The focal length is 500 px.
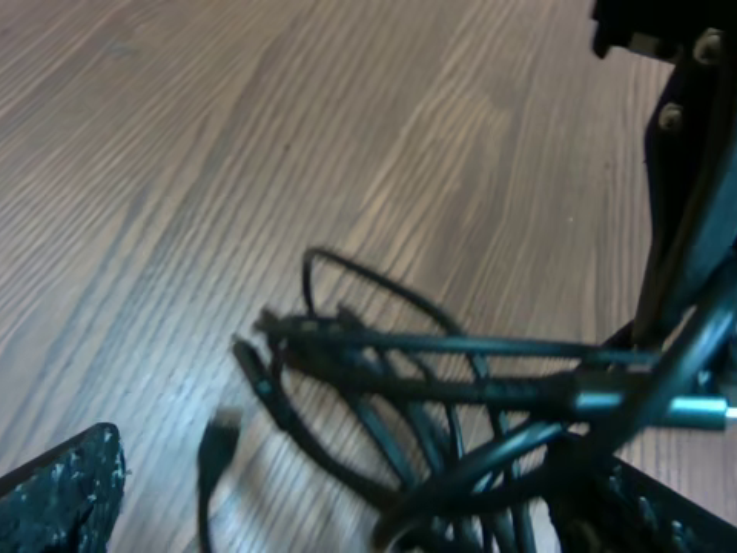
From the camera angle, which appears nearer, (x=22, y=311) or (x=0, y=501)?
(x=0, y=501)

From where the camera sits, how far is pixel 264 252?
294 mm

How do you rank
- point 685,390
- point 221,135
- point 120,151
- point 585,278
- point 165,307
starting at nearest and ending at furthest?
point 685,390 < point 165,307 < point 120,151 < point 221,135 < point 585,278

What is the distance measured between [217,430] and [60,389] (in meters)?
0.08

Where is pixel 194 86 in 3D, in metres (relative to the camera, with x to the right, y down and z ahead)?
(-0.120, -0.130, 0.336)

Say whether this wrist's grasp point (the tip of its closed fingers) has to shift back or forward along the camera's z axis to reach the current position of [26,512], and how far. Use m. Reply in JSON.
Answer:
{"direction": "back", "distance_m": 0.032}

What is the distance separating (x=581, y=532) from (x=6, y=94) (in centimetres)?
36.5

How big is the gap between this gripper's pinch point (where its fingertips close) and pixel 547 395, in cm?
4.4

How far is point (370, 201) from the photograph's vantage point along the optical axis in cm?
33.4

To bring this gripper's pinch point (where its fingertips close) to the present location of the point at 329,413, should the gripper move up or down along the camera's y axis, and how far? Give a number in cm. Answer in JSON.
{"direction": "down", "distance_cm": 3.9}

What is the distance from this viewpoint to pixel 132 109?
313 mm

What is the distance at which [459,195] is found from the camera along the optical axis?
1.175 ft

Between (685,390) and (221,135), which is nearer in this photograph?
(685,390)

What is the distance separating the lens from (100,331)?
0.25 metres

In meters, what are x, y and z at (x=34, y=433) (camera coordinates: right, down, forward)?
(-0.154, 0.072, 0.219)

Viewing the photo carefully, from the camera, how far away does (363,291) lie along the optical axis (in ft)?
0.99

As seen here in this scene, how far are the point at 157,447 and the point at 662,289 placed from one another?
0.723 ft

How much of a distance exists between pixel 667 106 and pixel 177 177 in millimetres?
259

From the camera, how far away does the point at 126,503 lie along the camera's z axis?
0.716ft

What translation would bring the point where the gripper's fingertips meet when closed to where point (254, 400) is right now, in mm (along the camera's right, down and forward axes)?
(-53, 30, 160)

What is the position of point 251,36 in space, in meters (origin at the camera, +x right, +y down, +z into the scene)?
(-0.089, -0.182, 0.372)

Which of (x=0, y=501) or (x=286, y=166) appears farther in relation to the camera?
(x=286, y=166)

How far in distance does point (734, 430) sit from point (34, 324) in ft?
1.38

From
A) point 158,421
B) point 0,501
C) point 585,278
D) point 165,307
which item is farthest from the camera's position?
point 585,278

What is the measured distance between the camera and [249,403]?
0.25m

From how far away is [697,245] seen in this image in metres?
0.10

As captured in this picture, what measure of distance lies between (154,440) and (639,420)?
214mm
